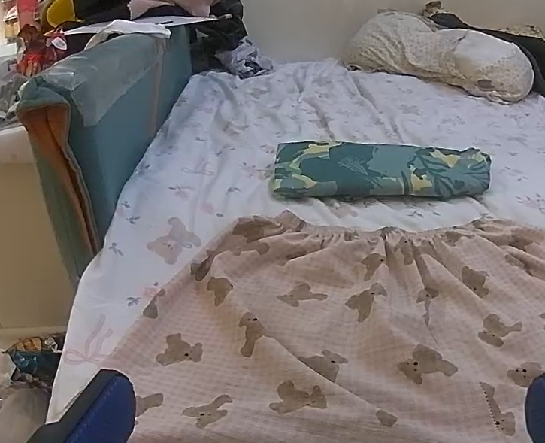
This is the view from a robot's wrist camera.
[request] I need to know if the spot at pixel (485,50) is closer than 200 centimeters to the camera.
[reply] yes
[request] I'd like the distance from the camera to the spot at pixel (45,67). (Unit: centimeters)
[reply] 77.9 centimeters
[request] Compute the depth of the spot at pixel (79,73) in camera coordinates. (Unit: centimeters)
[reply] 46.5 centimeters
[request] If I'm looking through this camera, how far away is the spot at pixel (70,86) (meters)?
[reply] 0.445 meters
